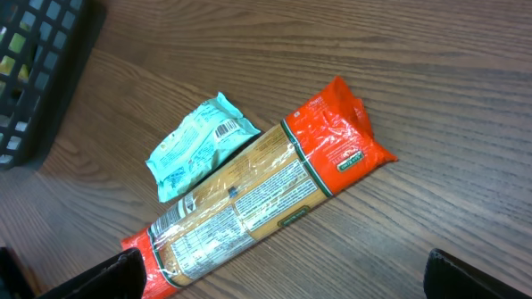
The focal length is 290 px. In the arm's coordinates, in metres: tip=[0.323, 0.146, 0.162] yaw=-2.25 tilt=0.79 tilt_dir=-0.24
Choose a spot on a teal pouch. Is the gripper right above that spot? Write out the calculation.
Teal pouch: pixel (215, 129)
Going straight down, the gripper lands at: (362, 248)
Offset right in the picture ≈ -0.144 m
Offset up in the picture ≈ 0.121 m
Picture right, in the arm's axes = (cos(yaw), sin(yaw)) = (cos(-2.25), sin(-2.25)) = (-0.628, -0.778)
Picture up, in the arm's axes = (-sin(yaw), cos(yaw)) = (0.778, -0.628)
Move = offset right * picture right + offset up * picture up = -0.144 * (-0.628, -0.778) + 0.121 * (0.778, -0.628) = (0.185, 0.036) m
New position = tip + move = (0.323, 0.146) + (0.185, 0.036) = (0.508, 0.182) m
Length of the move = sqrt(0.185^2 + 0.036^2) = 0.188 m
Lined up (within 0.02 m)? 0.188 >= 0.02, so no
